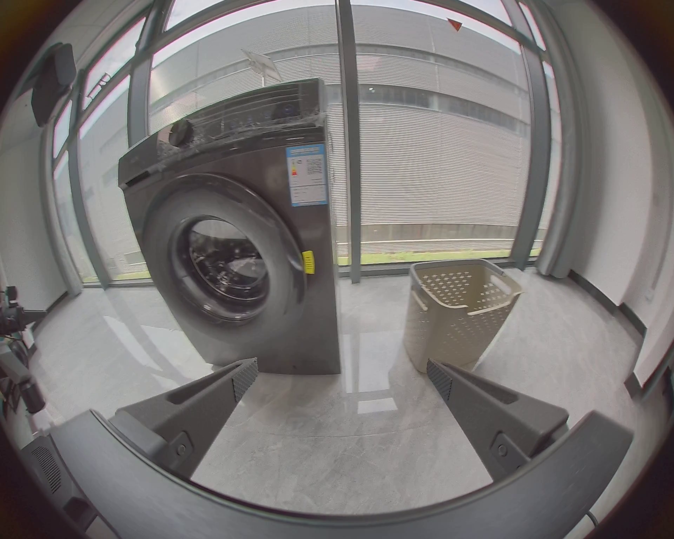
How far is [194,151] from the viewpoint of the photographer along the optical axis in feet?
0.869

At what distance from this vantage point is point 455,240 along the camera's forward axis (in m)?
1.199

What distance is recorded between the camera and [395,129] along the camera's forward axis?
0.819 meters

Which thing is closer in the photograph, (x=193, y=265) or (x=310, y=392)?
(x=193, y=265)

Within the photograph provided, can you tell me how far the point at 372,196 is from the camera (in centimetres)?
101.8

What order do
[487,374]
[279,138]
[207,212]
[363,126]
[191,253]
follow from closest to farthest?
[279,138] → [207,212] → [191,253] → [487,374] → [363,126]

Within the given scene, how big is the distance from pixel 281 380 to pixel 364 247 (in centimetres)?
89.6

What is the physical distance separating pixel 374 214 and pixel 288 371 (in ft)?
3.101

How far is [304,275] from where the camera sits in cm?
41.1

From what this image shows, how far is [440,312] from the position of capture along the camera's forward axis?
0.450 metres

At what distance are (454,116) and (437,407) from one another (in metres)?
1.428

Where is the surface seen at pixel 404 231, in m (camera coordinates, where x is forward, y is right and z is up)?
(1.152, 0.440, 0.244)

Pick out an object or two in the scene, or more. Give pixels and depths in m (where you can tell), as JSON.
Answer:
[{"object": "washing machine", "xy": [232, 246], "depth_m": 0.406}, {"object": "white wall", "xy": [632, 210]}, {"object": "basket", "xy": [461, 313], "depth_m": 0.430}]

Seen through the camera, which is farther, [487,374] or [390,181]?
[390,181]

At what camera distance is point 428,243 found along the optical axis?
1.205m

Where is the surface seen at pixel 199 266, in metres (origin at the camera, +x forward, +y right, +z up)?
(0.438, -0.390, 0.007)

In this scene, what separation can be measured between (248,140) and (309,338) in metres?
0.511

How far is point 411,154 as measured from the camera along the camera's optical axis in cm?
88.9
